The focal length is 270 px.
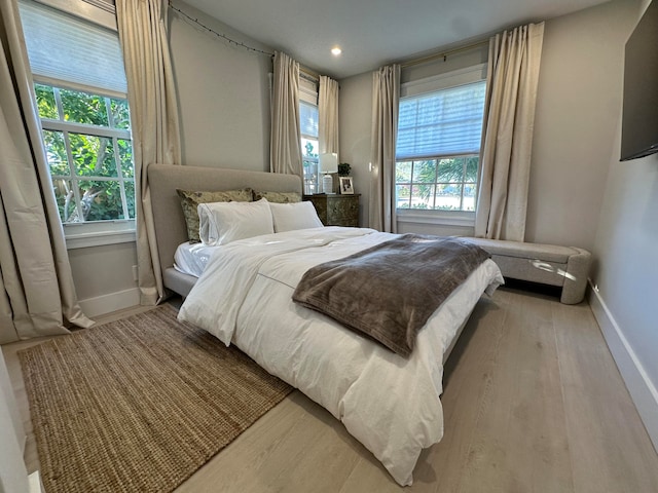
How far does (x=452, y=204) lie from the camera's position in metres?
3.62

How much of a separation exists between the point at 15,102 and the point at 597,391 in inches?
151

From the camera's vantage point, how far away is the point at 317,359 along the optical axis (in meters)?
1.23

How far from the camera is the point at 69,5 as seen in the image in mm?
1942

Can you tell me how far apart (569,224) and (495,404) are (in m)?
2.53

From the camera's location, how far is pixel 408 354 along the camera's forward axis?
104cm

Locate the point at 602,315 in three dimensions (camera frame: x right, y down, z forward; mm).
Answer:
(2118, 536, 2076)

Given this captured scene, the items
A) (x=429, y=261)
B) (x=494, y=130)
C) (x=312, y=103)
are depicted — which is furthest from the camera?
(x=312, y=103)

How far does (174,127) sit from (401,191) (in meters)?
2.95

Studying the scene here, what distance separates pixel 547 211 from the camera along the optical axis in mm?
2982

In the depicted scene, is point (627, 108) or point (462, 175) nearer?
point (627, 108)

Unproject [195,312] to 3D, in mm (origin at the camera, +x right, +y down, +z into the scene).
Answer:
(-886, 441, 1787)

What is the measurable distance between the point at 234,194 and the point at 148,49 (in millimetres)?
1344

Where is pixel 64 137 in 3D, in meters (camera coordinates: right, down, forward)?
(-2.04, -0.84, 2.07)

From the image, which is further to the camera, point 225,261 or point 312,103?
point 312,103

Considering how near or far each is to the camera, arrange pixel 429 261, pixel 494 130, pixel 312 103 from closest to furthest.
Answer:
1. pixel 429 261
2. pixel 494 130
3. pixel 312 103

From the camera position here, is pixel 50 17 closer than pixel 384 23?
Yes

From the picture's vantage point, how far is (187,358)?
1.71m

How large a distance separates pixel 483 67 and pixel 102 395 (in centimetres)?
450

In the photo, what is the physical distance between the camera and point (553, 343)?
1.90m

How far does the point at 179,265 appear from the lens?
8.04ft

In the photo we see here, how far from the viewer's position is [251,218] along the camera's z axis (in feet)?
7.89

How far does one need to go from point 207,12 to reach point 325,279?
3.01 m
